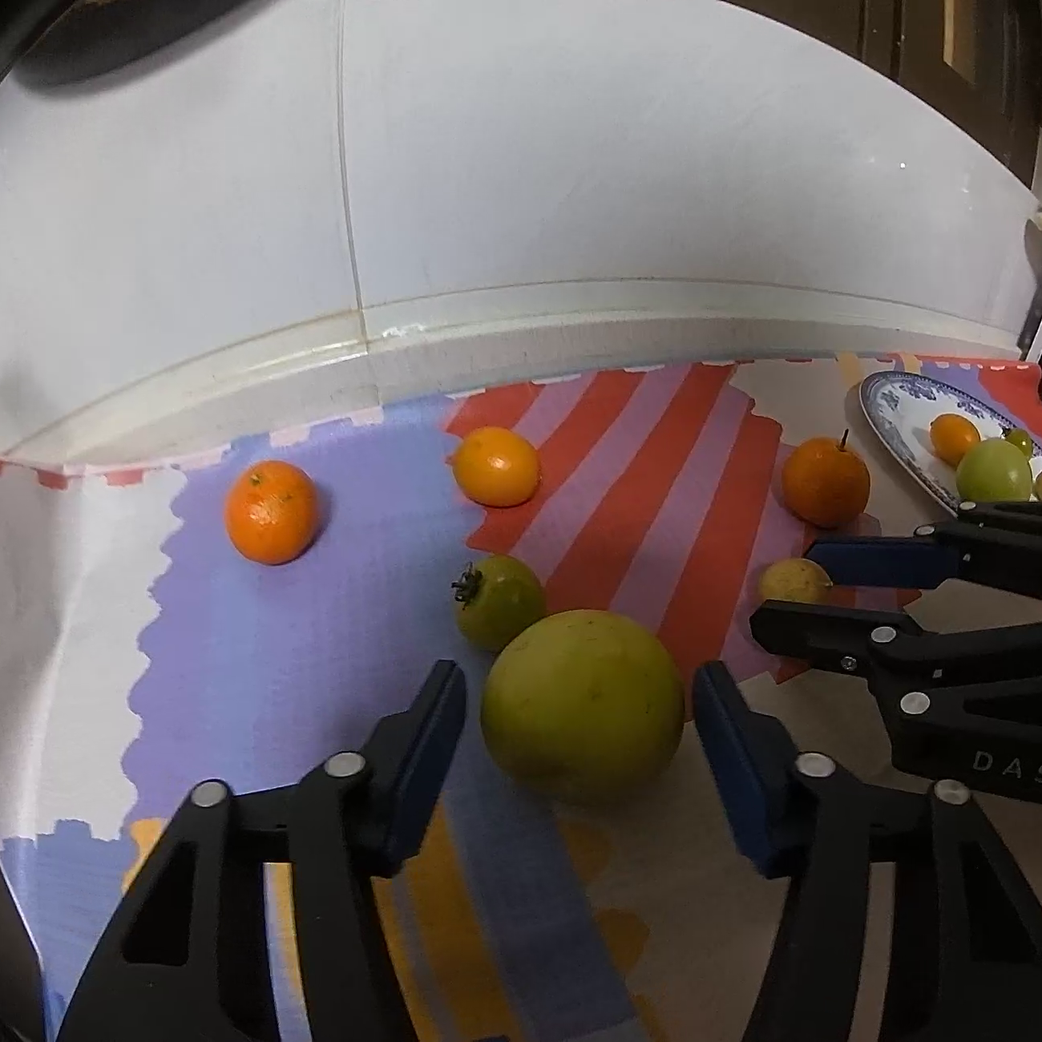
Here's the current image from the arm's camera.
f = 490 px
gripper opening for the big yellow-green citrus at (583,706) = 4.6 centimetres
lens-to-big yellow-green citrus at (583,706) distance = 9.5 centimetres
